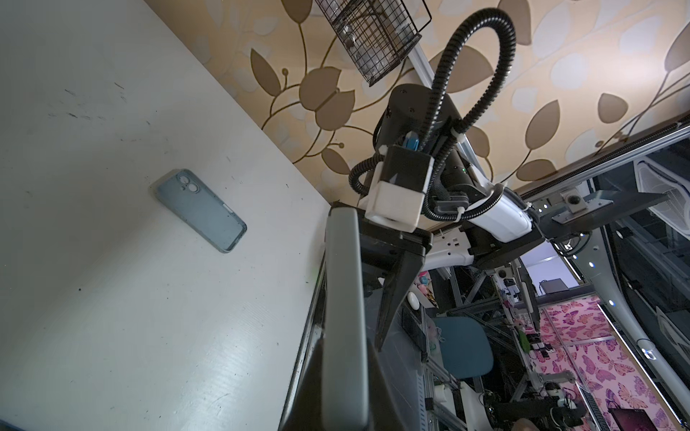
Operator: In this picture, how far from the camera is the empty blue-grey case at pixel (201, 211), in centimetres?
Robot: It's roughly 42.4 centimetres from the lens.
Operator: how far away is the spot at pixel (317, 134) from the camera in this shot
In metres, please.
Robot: 0.709 metres or so.
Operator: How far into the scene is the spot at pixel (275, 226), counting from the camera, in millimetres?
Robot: Roughly 549 millimetres from the viewpoint.
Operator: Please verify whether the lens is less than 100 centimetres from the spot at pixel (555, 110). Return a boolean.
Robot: true
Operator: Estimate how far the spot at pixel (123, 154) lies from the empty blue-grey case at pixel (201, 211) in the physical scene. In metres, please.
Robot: Estimated: 0.131 metres.
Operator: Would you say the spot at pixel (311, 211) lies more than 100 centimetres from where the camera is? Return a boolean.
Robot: false
